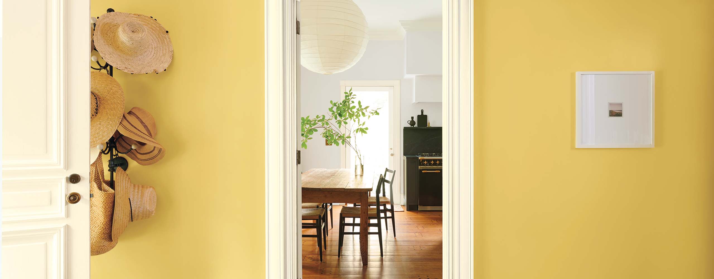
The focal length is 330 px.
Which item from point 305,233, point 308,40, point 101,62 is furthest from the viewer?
point 305,233

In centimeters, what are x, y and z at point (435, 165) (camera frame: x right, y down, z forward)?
(119, 39, 495)

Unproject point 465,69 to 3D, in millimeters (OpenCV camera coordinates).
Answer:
(561, -361, 1677)

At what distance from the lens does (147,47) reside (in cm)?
156

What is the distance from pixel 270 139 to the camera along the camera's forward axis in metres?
1.69

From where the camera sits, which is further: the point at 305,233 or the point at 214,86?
the point at 305,233

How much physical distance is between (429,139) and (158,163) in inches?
170

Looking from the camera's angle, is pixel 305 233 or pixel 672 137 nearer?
pixel 672 137

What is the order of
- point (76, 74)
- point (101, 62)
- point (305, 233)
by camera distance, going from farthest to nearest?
point (305, 233) > point (101, 62) > point (76, 74)

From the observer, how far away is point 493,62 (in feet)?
5.58

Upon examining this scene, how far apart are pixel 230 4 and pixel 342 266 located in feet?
7.53

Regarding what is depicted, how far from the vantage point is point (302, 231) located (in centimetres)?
403

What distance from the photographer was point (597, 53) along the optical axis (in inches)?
66.8

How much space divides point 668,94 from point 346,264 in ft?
8.37

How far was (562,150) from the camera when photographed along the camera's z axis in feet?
5.61

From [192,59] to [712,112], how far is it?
2.73 metres

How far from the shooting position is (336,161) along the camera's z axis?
18.4ft

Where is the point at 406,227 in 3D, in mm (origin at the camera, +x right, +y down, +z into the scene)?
(635, 1125, 4152)

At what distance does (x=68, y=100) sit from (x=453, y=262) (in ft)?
6.20

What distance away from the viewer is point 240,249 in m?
1.71

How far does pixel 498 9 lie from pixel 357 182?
196cm

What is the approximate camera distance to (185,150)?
5.61 ft
